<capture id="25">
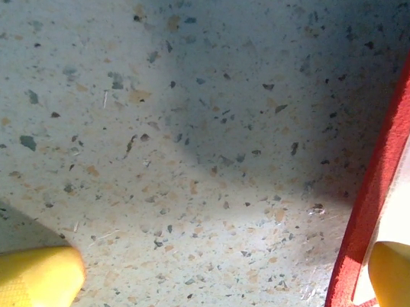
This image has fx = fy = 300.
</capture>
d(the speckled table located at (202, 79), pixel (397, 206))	0.071 m
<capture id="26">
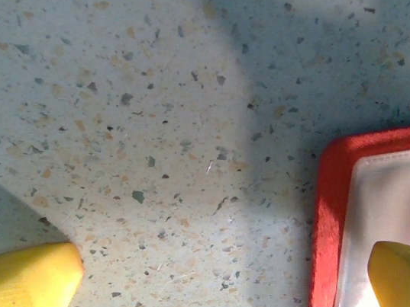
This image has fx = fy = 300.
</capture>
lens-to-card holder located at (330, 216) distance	0.094 m
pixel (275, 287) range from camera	0.110 m
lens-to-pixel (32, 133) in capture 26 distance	0.076 m
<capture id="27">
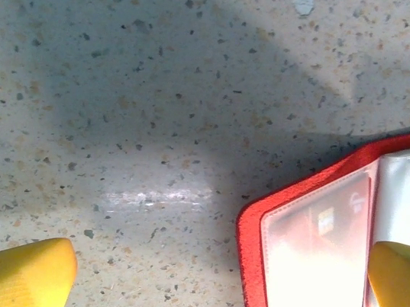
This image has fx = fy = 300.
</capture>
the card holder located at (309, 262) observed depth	0.135 m
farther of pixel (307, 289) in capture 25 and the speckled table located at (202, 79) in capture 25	pixel (307, 289) in capture 25
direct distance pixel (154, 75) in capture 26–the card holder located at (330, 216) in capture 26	0.069 m
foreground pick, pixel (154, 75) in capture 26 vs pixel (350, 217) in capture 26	pixel (154, 75) in capture 26
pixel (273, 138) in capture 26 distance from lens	0.084 m
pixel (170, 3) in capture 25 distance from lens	0.068 m
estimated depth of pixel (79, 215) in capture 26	0.088 m
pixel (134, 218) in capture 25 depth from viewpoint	0.090 m
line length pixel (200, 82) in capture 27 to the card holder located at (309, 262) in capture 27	0.095 m
